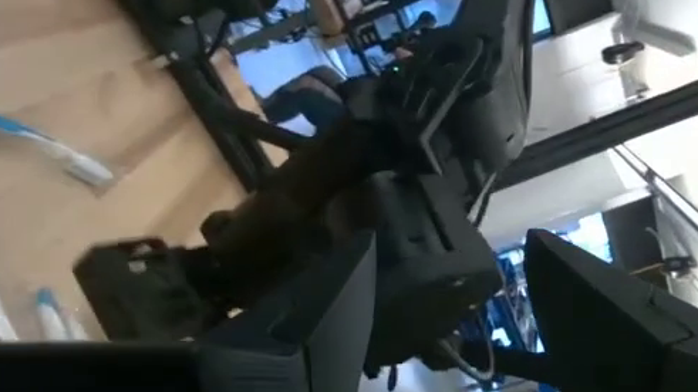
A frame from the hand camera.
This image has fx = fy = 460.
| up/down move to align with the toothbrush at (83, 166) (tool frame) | Down 72 millimetres |
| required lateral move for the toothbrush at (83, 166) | Left |
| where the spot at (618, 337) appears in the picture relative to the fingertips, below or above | Below |
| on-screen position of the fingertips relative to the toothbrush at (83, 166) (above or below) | Below |
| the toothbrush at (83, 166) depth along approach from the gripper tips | 259 millimetres |
